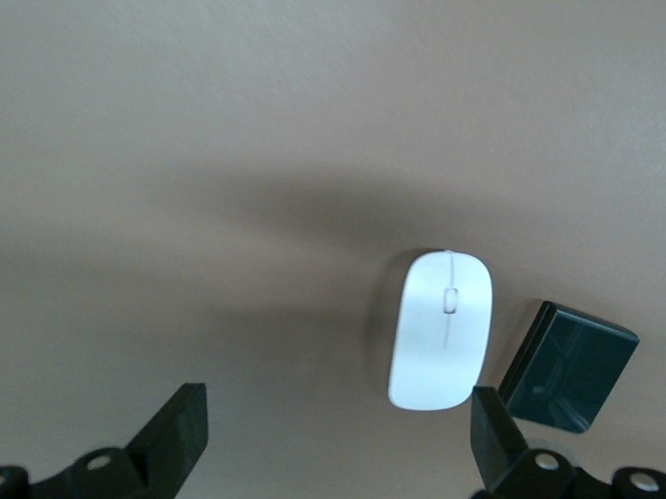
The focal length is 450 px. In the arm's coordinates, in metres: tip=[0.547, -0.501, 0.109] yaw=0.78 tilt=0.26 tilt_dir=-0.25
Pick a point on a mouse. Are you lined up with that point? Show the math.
Mouse: pixel (443, 328)
Where the gripper would land: (325, 269)
Offset right in the image ≈ 0.067 m
Offset up in the image ≈ -0.031 m
Image right, in the arm's axes = (cos(yaw), sin(yaw)) = (cos(0.78), sin(0.78)) = (0.711, 0.703)
Image up, in the arm's axes = (-sin(yaw), cos(yaw)) = (-0.703, 0.711)
Move = offset right × image right + offset up × image up = 0.067 × (0.711, 0.703) + (-0.031) × (-0.703, 0.711) = (0.069, 0.025) m
New position = tip + move = (0.547, -0.501) + (0.069, 0.025) = (0.616, -0.476) m
Length of the move = √(0.069² + 0.025²) = 0.073 m
Lined up (within 0.02 m)? 0.073 ≥ 0.02, so no
